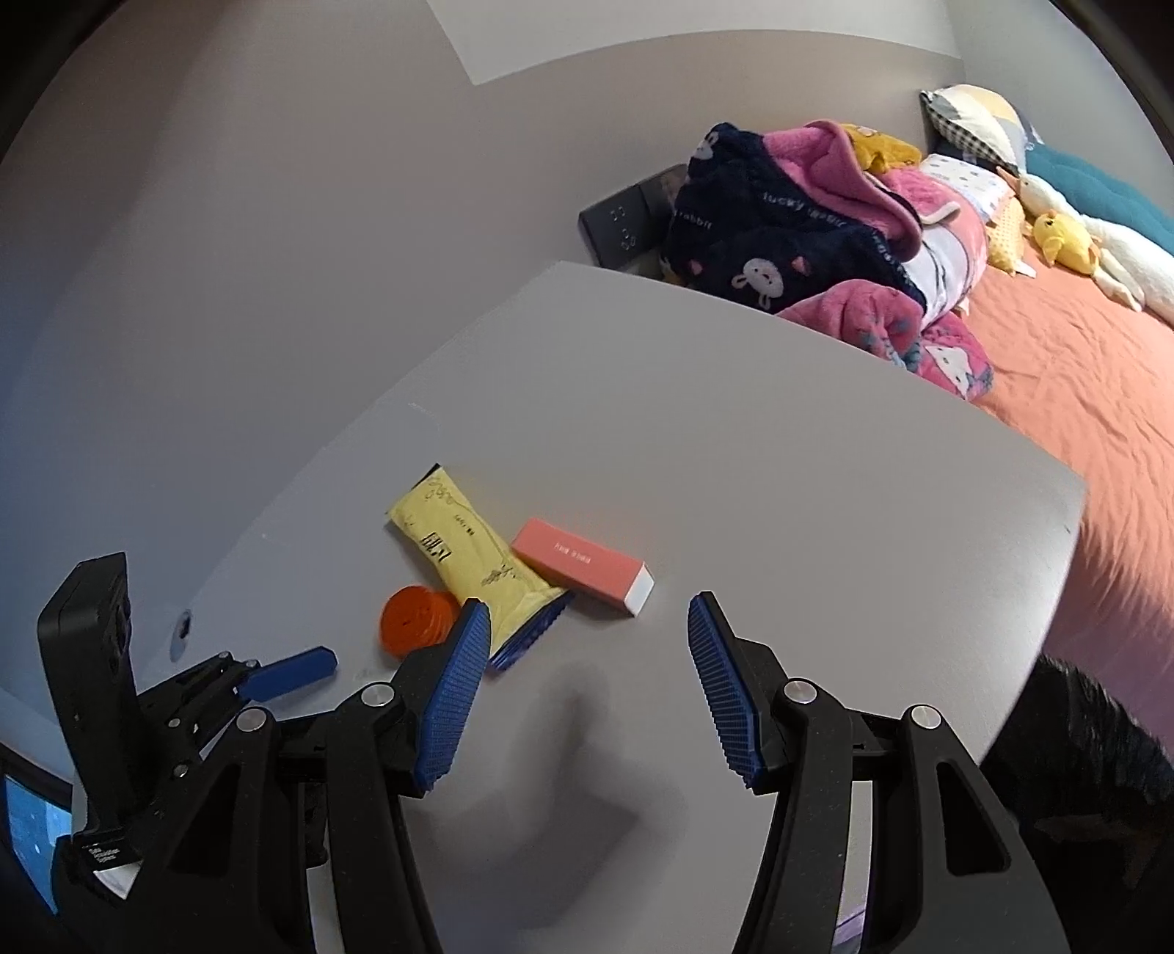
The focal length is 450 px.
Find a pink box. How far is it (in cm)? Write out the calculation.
Location: (584, 564)
Edges: (570, 589), (592, 542)
Span in the image = √((592 - 570)² + (589 - 542)²) = 52 px
Physical span ≈ 2.2 cm
Distance = focal length × physical span / span in the image = 450 × 2.2 / 52 = 19.0 cm
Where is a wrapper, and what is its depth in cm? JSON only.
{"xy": [469, 546], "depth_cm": 21.8}
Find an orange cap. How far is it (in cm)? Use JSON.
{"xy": [419, 619], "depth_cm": 18.8}
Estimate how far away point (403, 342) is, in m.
0.388
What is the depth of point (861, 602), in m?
0.155
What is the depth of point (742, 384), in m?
0.245
